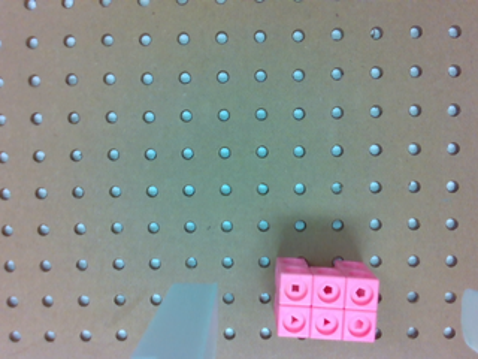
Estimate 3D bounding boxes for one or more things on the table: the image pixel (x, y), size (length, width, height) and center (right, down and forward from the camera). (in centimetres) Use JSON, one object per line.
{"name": "pink plastic block", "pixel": [362, 293], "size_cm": [2.3, 1.9, 4.0], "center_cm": [7.4, 6.5, 29.4]}

